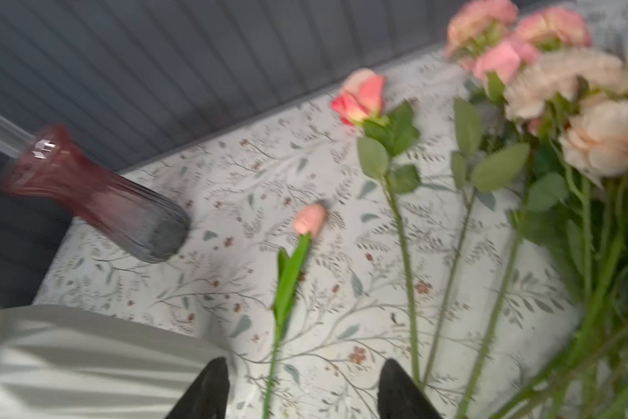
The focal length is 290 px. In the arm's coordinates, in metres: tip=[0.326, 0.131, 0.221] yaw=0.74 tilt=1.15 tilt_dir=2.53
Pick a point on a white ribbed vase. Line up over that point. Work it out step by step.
White ribbed vase: at (62, 361)
Where the gripper would land: (406, 410)
Error right in the image ≈ -0.184 m
Error up in the image ≈ 0.023 m
Image right, in the arm's axes = (cos(yaw), sin(yaw)) = (cos(0.74), sin(0.74)) = (0.738, 0.674)
Image up, in the arm's axes = (-sin(yaw), cos(yaw)) = (-0.674, 0.738)
Move = error right × image right + error up × image up = -0.184 × (0.738, 0.674) + 0.023 × (-0.674, 0.738) = (-0.151, -0.107) m
Target = tip + move = (0.326, 0.131) + (-0.151, -0.107) = (0.175, 0.024) m
Distance to move = √((-0.151)² + (-0.107)²) = 0.185 m
Lined up before moving (within 0.02 m)? 0.185 ≥ 0.02, so no
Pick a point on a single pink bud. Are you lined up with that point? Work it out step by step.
Single pink bud: at (310, 218)
Where the gripper would land: (406, 410)
Error right in the image ≈ -0.069 m
Error up in the image ≈ 0.187 m
Image right, in the arm's axes = (cos(yaw), sin(yaw)) = (cos(0.74), sin(0.74)) = (0.738, 0.674)
Image up, in the arm's axes = (-sin(yaw), cos(yaw)) = (-0.674, 0.738)
Move = error right × image right + error up × image up = -0.069 × (0.738, 0.674) + 0.187 × (-0.674, 0.738) = (-0.177, 0.091) m
Target = tip + move = (0.326, 0.131) + (-0.177, 0.091) = (0.149, 0.222) m
Distance to move = √((-0.177)² + 0.091²) = 0.199 m
Lined up (within 0.02 m)? 0.199 ≥ 0.02, so no
